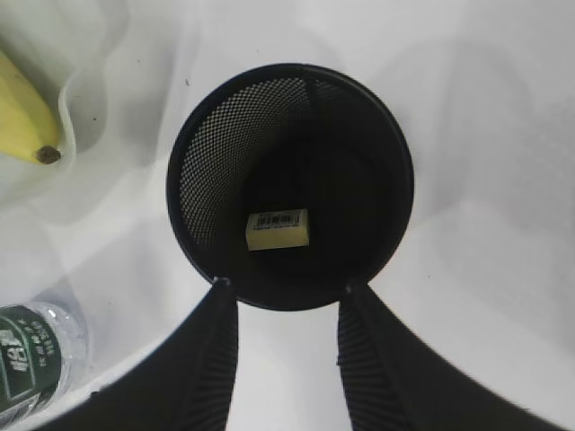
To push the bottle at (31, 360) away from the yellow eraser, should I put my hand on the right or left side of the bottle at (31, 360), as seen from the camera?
right
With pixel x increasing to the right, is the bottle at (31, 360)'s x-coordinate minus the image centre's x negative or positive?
negative
